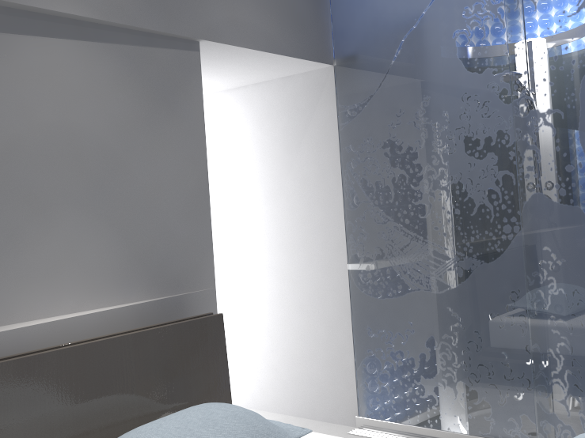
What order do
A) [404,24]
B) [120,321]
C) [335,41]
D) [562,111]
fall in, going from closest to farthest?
1. [120,321]
2. [562,111]
3. [404,24]
4. [335,41]

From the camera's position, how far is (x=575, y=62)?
2913mm

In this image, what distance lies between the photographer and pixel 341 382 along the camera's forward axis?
394cm

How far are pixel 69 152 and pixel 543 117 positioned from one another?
6.49 ft

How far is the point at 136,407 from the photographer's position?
2547 millimetres

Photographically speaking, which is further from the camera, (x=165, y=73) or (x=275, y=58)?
(x=275, y=58)

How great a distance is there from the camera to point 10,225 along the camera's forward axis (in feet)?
8.11

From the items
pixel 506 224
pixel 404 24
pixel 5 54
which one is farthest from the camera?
pixel 404 24

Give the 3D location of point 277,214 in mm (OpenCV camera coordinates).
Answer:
(-88, -27, 4194)

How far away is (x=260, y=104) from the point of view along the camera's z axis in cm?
424

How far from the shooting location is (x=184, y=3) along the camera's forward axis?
3.03 metres

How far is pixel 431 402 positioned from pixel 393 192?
1077mm

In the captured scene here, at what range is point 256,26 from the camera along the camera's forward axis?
11.1 ft

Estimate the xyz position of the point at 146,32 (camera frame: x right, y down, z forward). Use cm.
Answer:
(-61, -77, 292)

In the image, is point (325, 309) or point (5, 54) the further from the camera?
point (325, 309)

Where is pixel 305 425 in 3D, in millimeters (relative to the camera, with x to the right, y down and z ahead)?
(78, 1163, 4002)

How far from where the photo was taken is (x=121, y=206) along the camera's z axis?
2804mm

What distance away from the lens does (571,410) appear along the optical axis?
303 cm

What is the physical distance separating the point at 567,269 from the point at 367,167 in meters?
1.18

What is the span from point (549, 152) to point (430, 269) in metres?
0.84

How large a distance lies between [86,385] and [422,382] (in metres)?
1.79

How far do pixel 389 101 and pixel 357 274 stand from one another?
943 millimetres

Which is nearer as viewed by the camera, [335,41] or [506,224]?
[506,224]
